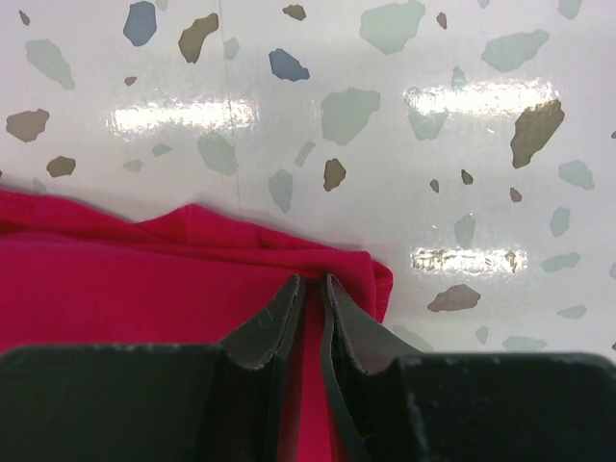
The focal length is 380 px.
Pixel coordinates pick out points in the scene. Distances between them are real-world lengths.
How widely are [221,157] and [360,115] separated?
0.056 metres

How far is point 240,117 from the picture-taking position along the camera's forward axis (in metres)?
0.145

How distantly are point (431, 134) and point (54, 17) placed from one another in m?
0.148

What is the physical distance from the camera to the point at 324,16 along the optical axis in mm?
131

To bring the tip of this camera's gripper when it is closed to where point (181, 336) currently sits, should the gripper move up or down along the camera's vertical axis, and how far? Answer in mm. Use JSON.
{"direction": "down", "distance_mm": 24}

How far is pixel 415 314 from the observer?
161 millimetres

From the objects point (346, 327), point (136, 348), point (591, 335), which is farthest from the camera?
point (591, 335)

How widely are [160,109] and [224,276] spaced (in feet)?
0.231

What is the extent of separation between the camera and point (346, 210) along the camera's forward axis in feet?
0.495

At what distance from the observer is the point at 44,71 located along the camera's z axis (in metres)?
0.148

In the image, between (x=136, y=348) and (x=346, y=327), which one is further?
(x=346, y=327)

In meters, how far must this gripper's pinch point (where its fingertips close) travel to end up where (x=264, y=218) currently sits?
0.033

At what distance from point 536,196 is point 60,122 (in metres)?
0.191

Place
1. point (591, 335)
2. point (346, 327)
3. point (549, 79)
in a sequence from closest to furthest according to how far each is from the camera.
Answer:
point (346, 327)
point (549, 79)
point (591, 335)

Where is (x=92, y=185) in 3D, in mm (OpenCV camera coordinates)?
(-95, -22, 160)

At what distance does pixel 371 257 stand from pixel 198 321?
76 millimetres

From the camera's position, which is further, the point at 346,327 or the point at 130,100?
the point at 130,100

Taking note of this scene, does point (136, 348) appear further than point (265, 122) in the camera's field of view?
No

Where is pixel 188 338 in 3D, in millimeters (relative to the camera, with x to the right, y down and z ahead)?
(-54, 43, 160)

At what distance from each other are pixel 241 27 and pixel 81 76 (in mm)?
67

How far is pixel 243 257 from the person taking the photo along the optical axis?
151mm

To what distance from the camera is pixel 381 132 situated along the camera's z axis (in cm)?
14.1

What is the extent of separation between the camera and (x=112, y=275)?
154 mm

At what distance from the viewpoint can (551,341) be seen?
0.519 feet

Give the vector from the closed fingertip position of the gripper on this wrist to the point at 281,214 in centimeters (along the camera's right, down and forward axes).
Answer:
(-1.2, -2.7, 0.5)

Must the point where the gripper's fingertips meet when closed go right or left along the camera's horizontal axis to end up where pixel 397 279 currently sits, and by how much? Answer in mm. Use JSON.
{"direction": "right", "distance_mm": 36}

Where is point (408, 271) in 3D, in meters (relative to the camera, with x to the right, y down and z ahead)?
(0.038, 0.014, 0.156)
